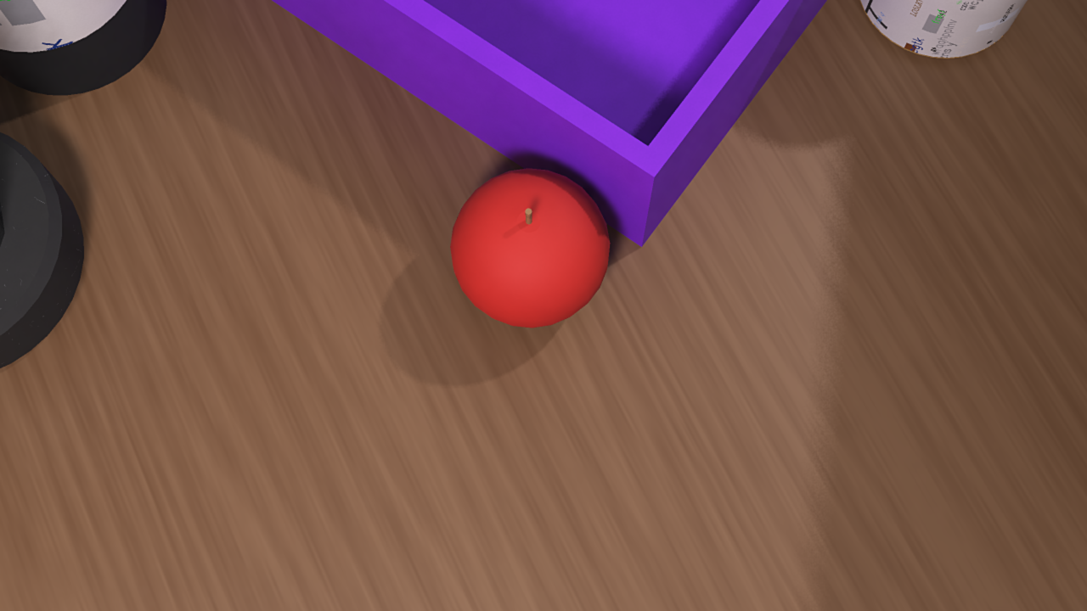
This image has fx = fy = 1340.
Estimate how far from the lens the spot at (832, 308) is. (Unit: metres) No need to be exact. 0.57
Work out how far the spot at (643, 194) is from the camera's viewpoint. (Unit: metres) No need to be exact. 0.53
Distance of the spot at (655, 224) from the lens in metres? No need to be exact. 0.57
